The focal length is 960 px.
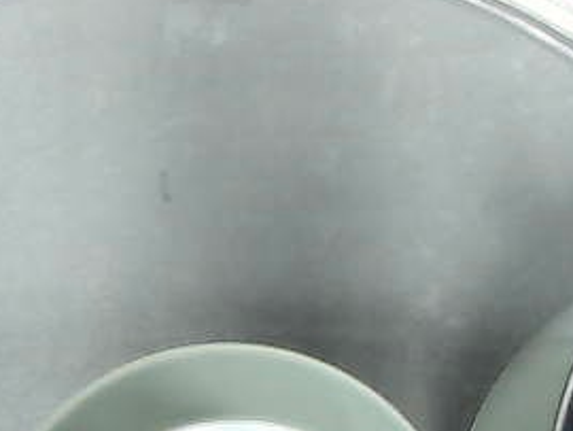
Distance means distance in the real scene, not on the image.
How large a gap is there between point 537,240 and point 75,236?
0.694 ft

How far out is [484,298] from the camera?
17.08 inches

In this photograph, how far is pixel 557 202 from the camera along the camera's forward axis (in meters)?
0.453

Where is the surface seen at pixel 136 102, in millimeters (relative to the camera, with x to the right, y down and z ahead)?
(-72, -54, 471)

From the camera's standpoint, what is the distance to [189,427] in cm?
11.0

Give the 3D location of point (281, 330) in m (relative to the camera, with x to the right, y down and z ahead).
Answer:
(-0.002, 0.051, 0.425)

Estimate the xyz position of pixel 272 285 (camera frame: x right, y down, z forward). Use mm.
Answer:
(-6, 32, 434)

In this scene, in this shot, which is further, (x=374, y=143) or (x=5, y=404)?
(x=374, y=143)

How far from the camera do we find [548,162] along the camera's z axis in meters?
0.462

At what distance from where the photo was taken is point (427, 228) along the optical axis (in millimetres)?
447

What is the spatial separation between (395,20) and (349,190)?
96 millimetres

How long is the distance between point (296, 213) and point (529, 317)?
4.52 inches

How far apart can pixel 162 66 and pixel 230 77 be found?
3.4 cm

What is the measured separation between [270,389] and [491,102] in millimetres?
371

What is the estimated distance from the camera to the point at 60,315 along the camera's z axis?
0.426 meters

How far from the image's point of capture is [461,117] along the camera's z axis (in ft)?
1.544

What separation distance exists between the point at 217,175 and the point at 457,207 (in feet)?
0.368

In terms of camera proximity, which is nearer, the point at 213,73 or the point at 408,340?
the point at 408,340

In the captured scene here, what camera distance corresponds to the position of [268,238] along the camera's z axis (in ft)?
1.454

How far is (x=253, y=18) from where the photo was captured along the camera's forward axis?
0.492 metres

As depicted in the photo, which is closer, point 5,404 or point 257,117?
point 5,404
